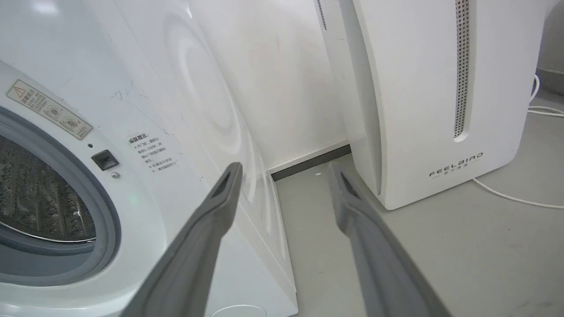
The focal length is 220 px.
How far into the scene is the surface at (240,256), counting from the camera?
It's roughly 34.0 cm from the lens.
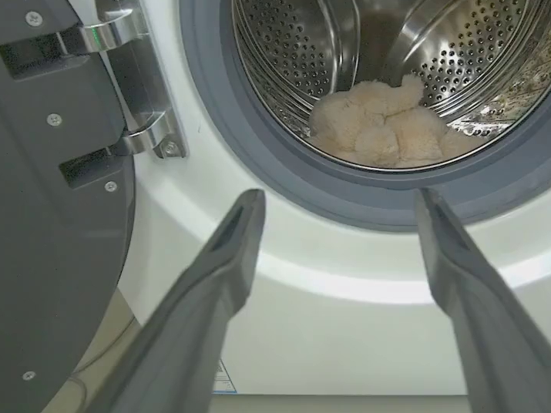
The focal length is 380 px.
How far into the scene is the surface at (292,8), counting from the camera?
It's roughly 55.4 cm from the lens.
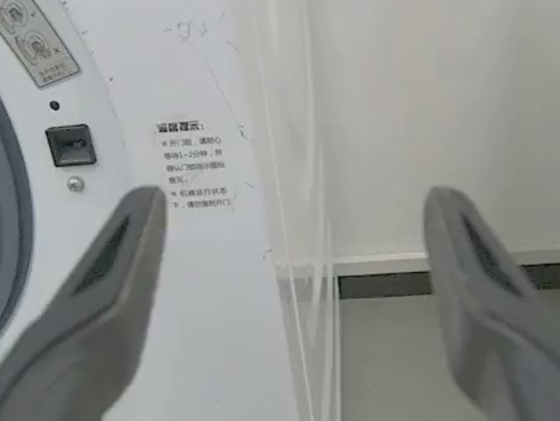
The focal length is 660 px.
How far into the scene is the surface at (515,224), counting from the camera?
It's roughly 90.1 cm from the lens.
